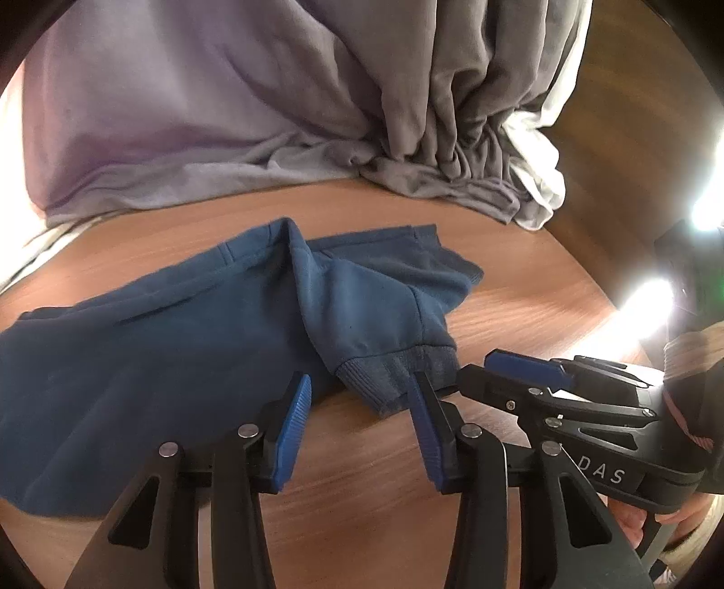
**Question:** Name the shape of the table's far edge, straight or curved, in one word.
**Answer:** Curved

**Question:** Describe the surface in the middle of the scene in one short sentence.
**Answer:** It is a brown wooden tabletop with a visible grain.

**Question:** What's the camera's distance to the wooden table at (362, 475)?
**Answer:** 137mm

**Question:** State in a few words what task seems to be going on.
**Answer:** Folding a garment

